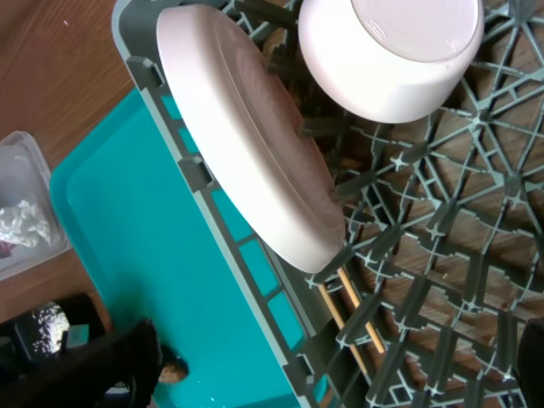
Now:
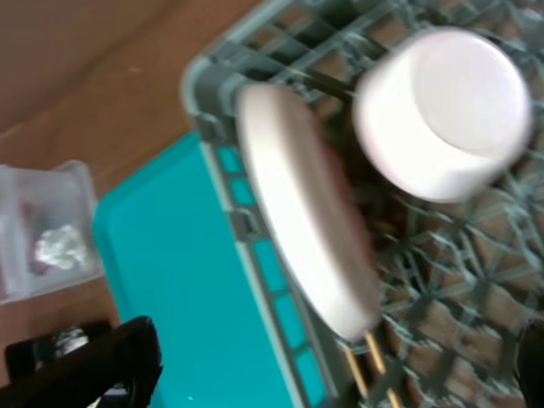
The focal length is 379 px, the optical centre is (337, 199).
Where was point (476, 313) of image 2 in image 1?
[445, 238]
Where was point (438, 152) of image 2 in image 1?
[385, 65]
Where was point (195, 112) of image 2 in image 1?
[127, 56]
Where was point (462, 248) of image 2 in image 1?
[427, 175]
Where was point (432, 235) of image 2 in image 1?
[394, 163]
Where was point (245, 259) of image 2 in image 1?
[206, 209]
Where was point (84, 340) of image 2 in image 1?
[62, 315]
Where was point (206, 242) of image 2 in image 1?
[170, 201]
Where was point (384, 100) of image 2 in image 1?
[322, 13]
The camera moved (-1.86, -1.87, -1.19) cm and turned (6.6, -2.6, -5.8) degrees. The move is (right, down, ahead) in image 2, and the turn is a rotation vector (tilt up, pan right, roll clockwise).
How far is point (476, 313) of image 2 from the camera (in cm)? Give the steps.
Same point in image 1: (445, 238)
Lens distortion: small
With the camera's turn undone = (445, 238) rotated by (-6.6, 2.6, 5.8) degrees = (459, 296)
Disparity in x = 459 - 476 = -17 px
Pixels from centre = 459 - 337 = 122 px
Depth = (focal length * move right - pixels from centre * move ahead) / disparity = (379 * (-1.86) - 122 * (-1.19)) / (-17) = (-704.94 - (-145.18)) / (-17) = -559.76 / (-17) = 32.9 cm
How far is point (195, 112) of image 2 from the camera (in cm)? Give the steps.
Same point in image 1: (127, 56)
Lens distortion: small
With the camera's turn undone = (127, 56) rotated by (-6.6, 2.6, 5.8) degrees = (169, 88)
Disparity in x = 169 - 195 = -26 px
Pixels from centre = 169 - 337 = -168 px
Depth = (focal length * move right - pixels from centre * move ahead) / disparity = (379 * (-1.86) - (-168) * (-1.19)) / (-26) = (-704.94 - 199.92) / (-26) = -904.86 / (-26) = 34.8 cm
